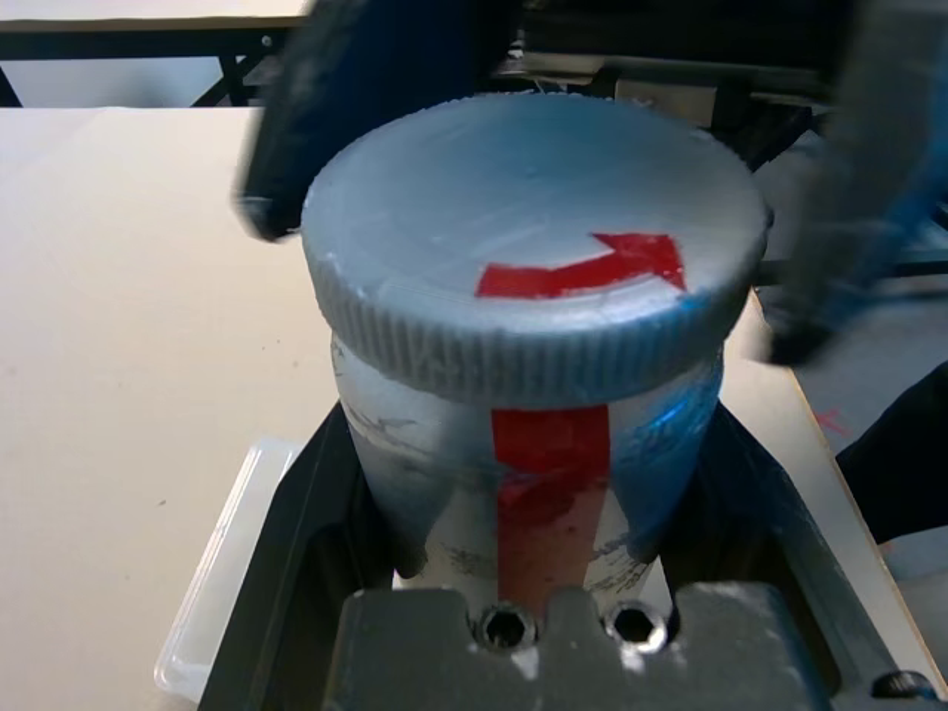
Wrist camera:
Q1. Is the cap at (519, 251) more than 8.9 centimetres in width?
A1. no

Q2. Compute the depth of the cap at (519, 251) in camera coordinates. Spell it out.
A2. six centimetres

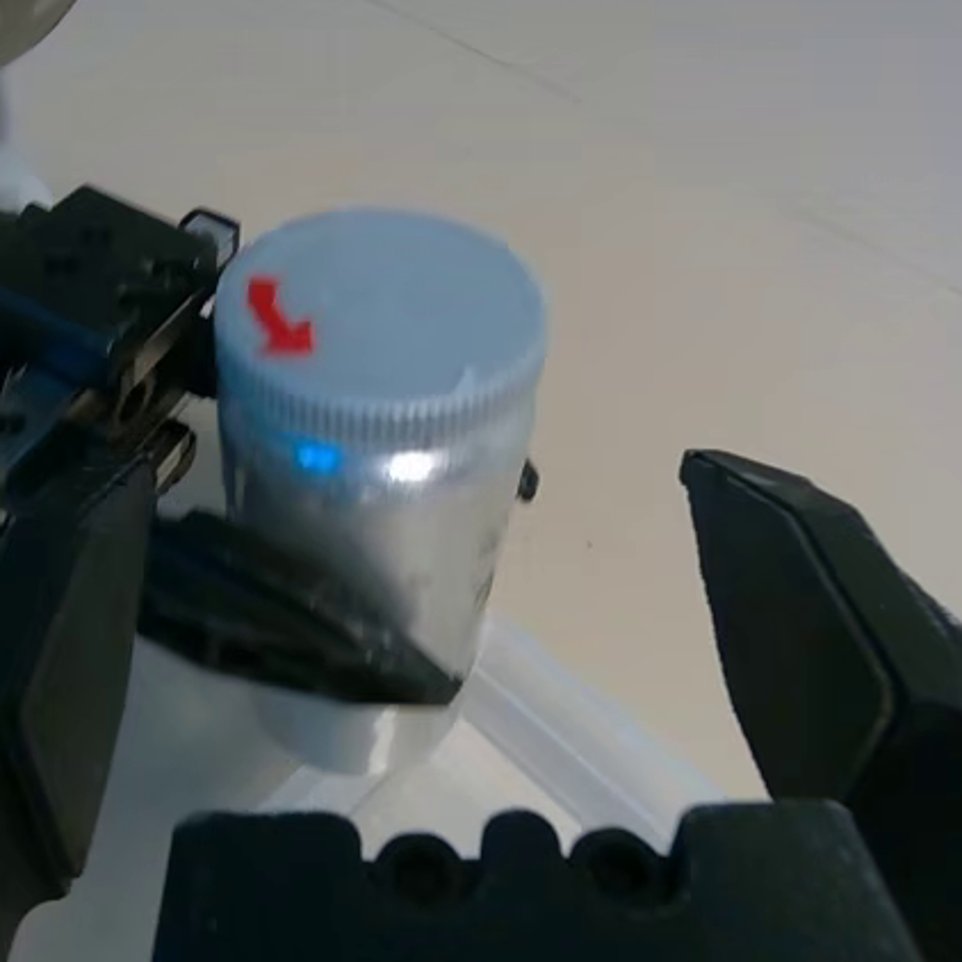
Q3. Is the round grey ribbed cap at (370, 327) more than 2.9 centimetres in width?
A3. yes

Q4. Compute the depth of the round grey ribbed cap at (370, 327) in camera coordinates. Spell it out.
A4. fourteen centimetres

